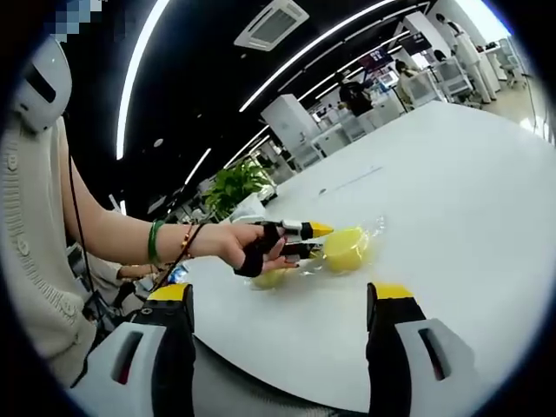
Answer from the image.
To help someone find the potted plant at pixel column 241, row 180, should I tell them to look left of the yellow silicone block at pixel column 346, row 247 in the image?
yes

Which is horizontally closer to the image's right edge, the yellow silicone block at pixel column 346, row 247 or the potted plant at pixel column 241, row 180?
the yellow silicone block

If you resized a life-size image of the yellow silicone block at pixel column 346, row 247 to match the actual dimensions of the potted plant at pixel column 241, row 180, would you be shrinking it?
no

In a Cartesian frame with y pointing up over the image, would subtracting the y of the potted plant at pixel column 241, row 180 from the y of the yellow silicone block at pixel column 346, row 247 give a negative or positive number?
negative

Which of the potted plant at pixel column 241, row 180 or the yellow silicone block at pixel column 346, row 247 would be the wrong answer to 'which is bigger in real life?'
the yellow silicone block

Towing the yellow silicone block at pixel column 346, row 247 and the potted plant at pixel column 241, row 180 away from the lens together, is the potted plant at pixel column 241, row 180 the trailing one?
no

